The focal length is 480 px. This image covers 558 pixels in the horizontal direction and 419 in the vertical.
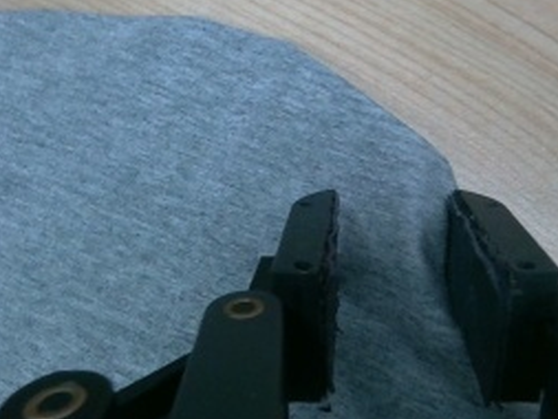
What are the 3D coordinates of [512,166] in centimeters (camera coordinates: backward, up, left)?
(-10.8, 1.0, -5.6)

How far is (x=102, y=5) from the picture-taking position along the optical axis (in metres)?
0.138

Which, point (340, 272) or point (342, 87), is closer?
point (340, 272)

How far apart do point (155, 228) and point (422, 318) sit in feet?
0.210

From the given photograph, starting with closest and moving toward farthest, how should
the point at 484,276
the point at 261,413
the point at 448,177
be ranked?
the point at 261,413 → the point at 484,276 → the point at 448,177

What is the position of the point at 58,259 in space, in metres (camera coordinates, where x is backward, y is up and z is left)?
(-0.120, -0.011, 0.050)

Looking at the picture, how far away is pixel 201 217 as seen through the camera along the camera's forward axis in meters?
0.114

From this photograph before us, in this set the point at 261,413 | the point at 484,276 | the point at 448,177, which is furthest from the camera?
the point at 448,177

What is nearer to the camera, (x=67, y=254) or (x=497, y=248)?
(x=497, y=248)

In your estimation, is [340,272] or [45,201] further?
[45,201]

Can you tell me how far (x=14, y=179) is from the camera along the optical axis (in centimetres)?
12.4

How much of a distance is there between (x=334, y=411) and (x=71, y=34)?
107 mm

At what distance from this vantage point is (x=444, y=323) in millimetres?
86

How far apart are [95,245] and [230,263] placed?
0.032 metres

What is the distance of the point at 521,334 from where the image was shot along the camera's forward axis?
0.066m

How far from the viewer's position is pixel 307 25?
125 mm

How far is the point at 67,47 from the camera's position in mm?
125

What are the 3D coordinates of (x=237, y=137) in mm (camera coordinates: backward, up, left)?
(-116, 17, 9)

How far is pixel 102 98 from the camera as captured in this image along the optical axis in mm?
122

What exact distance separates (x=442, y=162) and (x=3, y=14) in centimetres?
11.3

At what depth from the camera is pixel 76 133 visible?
12.2 centimetres

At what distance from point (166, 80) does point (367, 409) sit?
8.7 cm
